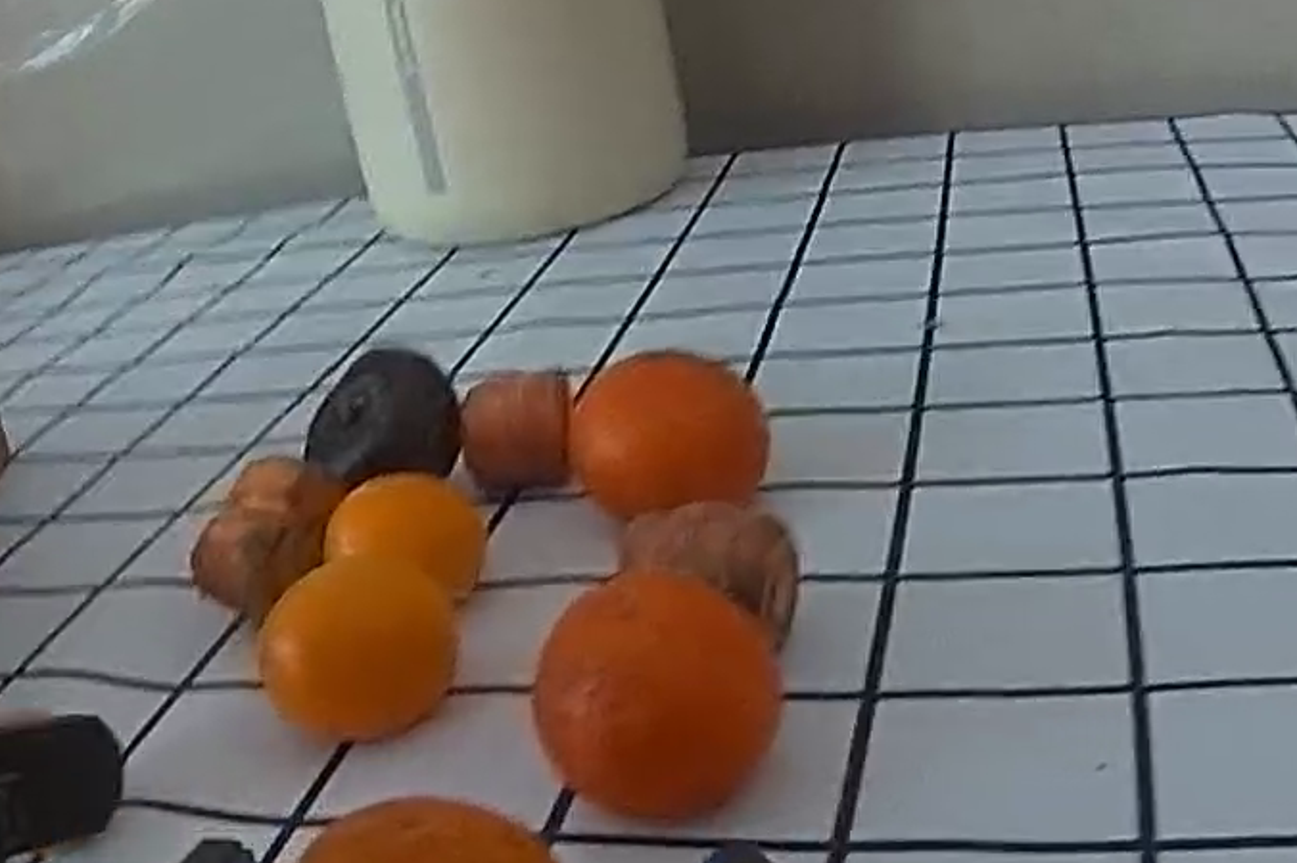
Cutting the print down the middle and keeping only the right piece, would you still have most of the dark fruit located at (390, 417)? Answer in JSON.
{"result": "no"}
Suppose the dark fruit located at (390, 417) gets bumped leftward in the photo. Does that move it toward the centre? Answer in JSON.
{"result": "no"}
Scanning upward from the bottom edge of the image, which of the dark fruit located at (390, 417) or the mandarin located at (657, 685) do you hit first? Answer in JSON.
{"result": "the mandarin"}
If the rule is 'grab the dark fruit located at (390, 417) unless it is farther from the camera than the mandarin located at (657, 685)', should the dark fruit located at (390, 417) be grabbed? Answer in JSON.
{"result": "no"}
With one ping from a sonar on the camera, would it pick up the echo off the mandarin located at (657, 685) after the one off the dark fruit located at (390, 417)? Answer in JSON.
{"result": "no"}
